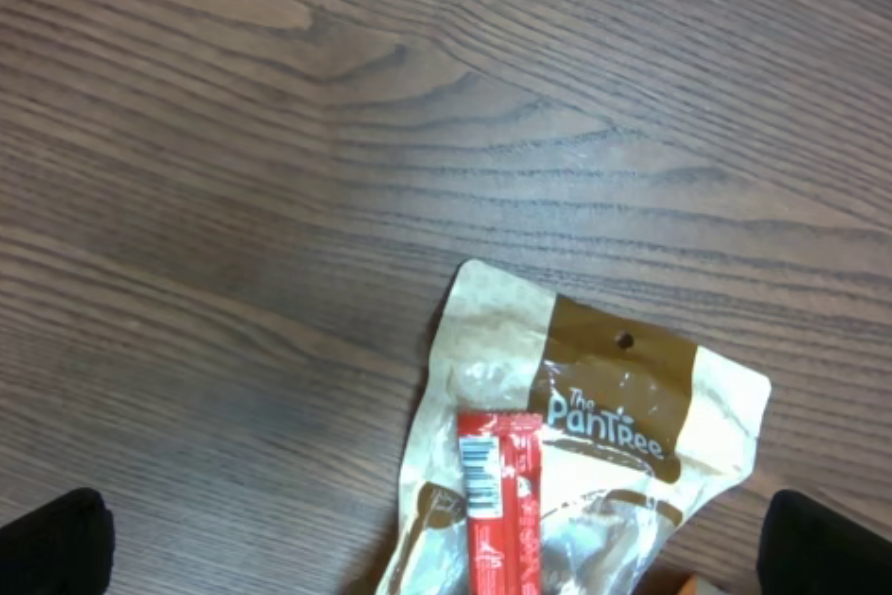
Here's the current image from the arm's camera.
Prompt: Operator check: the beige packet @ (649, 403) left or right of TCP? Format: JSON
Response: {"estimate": "right"}

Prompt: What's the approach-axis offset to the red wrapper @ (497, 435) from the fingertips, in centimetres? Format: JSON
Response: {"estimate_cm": 12.6}

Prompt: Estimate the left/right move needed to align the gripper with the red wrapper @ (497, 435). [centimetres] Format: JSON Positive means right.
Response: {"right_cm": 2.9}

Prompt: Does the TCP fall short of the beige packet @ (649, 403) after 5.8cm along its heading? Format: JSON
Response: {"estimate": true}

